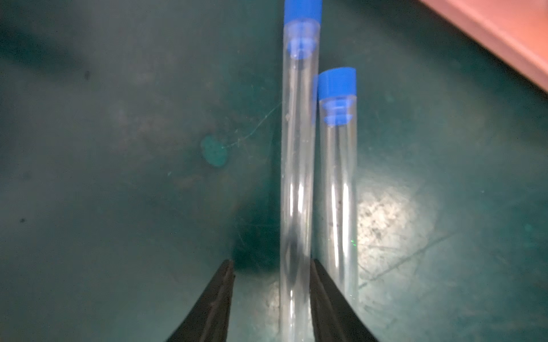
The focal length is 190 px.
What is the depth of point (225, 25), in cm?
8.6
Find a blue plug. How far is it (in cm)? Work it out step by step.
Position in the image: (337, 81)
Edges: (318, 96), (355, 96)
Span in the image = 355 - 318 = 37 px
Physical span ≈ 1.5 cm
Distance = focal length × physical span / span in the image = 190 × 1.5 / 37 = 7.7 cm
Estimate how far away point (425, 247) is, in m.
0.090
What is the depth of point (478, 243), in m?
0.089
